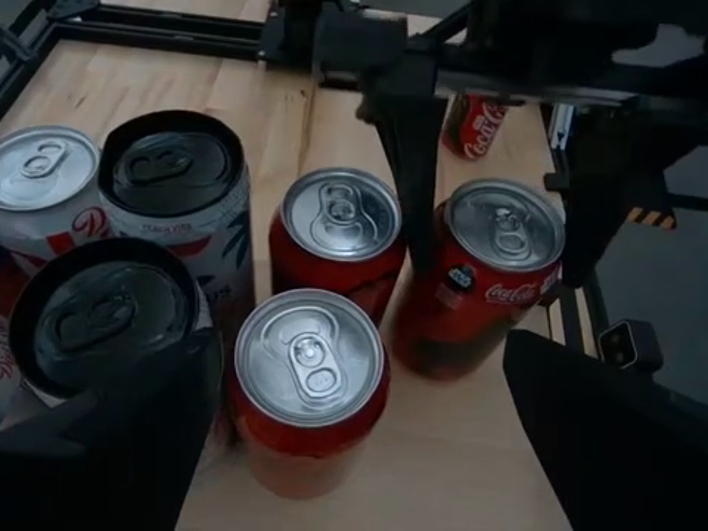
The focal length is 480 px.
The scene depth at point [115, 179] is 16.6 cm.
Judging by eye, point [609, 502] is 7.6 cm from the camera.
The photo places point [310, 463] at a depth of 17.6 cm.
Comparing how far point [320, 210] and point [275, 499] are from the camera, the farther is point [275, 499].
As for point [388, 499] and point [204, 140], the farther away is point [388, 499].
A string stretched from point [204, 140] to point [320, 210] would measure 5.9 cm.
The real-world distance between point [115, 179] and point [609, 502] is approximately 16.9 cm.
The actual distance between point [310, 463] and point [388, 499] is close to 10.8 cm.
